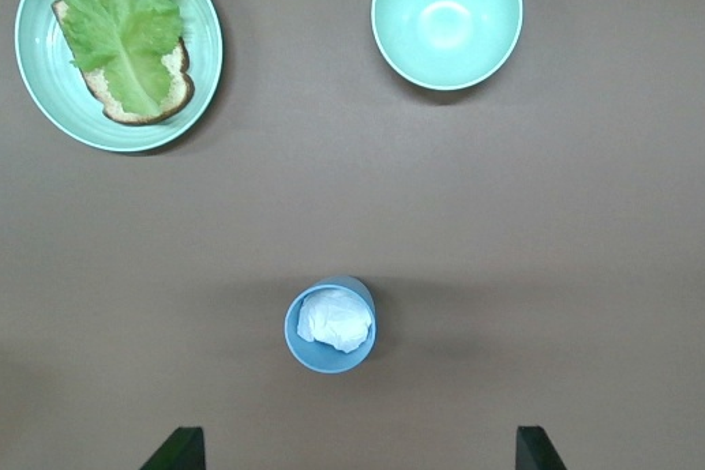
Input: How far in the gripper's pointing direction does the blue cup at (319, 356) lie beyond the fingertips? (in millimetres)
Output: 316 millimetres.
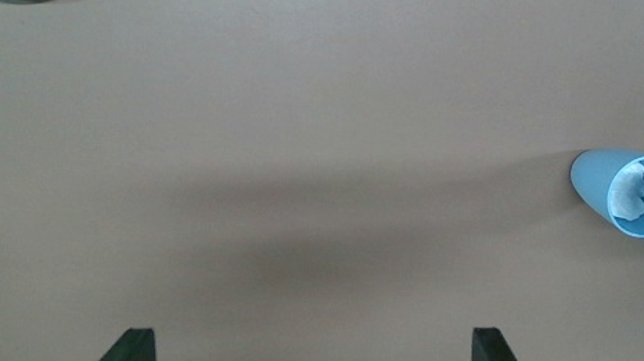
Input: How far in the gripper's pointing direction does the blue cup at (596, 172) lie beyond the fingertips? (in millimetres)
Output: 367 millimetres.
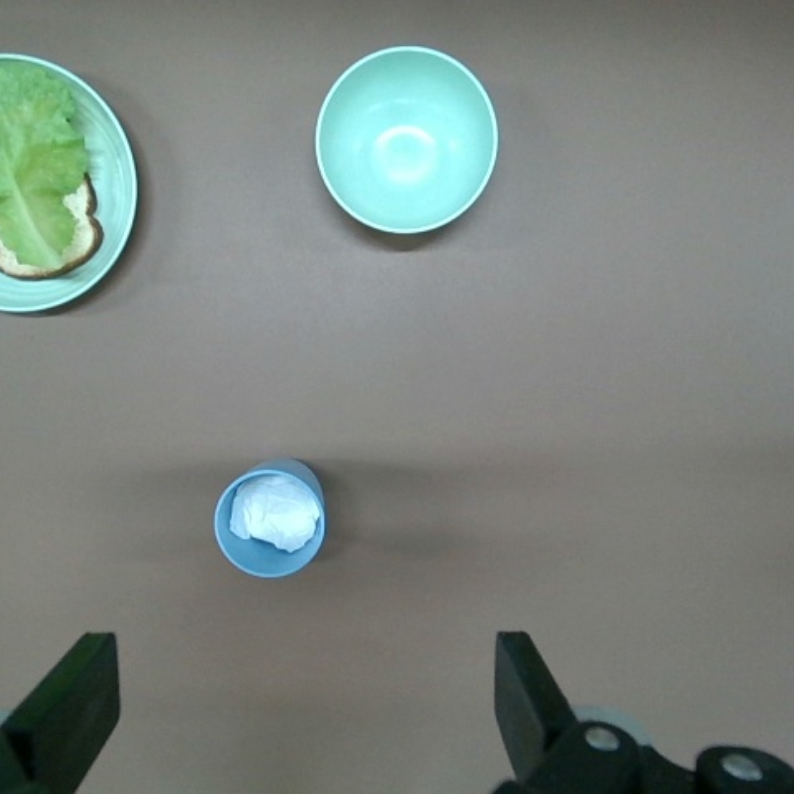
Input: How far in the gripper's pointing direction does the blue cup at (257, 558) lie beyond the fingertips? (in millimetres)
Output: 315 millimetres.
